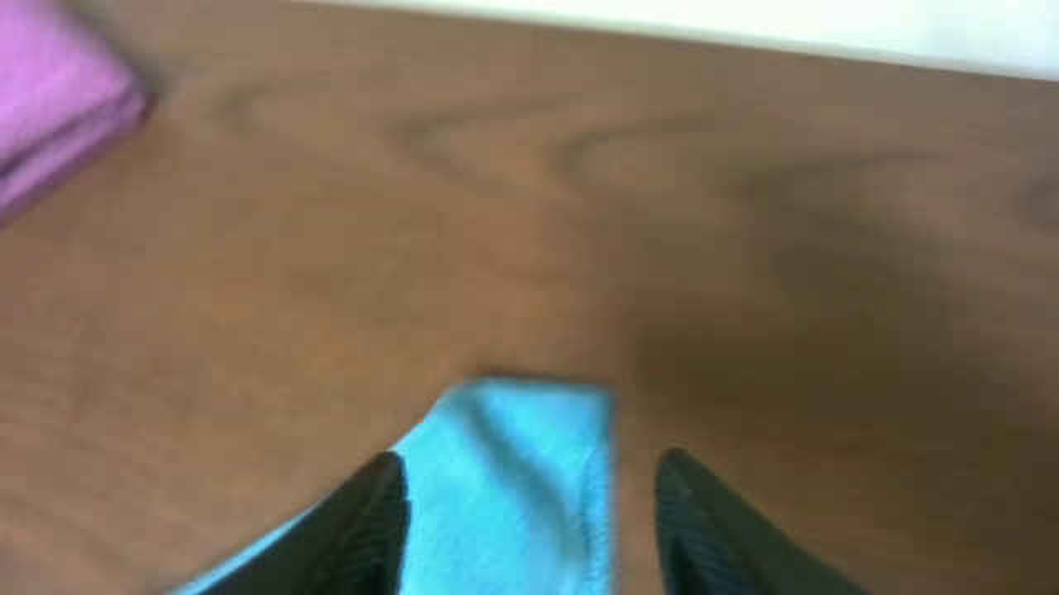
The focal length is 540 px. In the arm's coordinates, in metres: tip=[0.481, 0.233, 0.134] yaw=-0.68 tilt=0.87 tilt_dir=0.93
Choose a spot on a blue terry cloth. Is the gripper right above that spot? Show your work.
Blue terry cloth: pixel (505, 453)
Spot straight below the gripper: (542, 522)
Gap right in the picture ~ -0.016 m
Gap up in the picture ~ 0.027 m
Picture right, in the arm's axes = (cos(yaw), sin(yaw)) = (cos(-0.68), sin(-0.68)) = (0.778, -0.629)
Picture up, in the arm's axes = (-sin(yaw), cos(yaw)) = (0.629, 0.778)
Move = gap right * picture right + gap up * picture up = -0.016 * (0.778, -0.629) + 0.027 * (0.629, 0.778) = (0.005, 0.031) m
Goal = tip + move = (0.481, 0.233) + (0.005, 0.031) = (0.486, 0.264) m
Length of the move = sqrt(0.005**2 + 0.031**2) = 0.031 m
Lined up (within 0.02 m)? 0.031 >= 0.02, so no
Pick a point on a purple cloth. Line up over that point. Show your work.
Purple cloth: pixel (71, 91)
Spot straight below the gripper: (542, 522)
Gap right in the picture ~ -0.253 m
Gap up in the picture ~ 0.213 m
Picture right, in the arm's axes = (cos(yaw), sin(yaw)) = (cos(-0.68), sin(-0.68)) = (0.778, -0.629)
Picture up, in the arm's axes = (-sin(yaw), cos(yaw)) = (0.629, 0.778)
Move = gap right * picture right + gap up * picture up = -0.253 * (0.778, -0.629) + 0.213 * (0.629, 0.778) = (-0.063, 0.325) m
Goal = tip + move = (0.481, 0.233) + (-0.063, 0.325) = (0.418, 0.558) m
Length of the move = sqrt((-0.063)**2 + 0.325**2) = 0.331 m
Lined up already (within 0.02 m)? 0.331 >= 0.02, so no
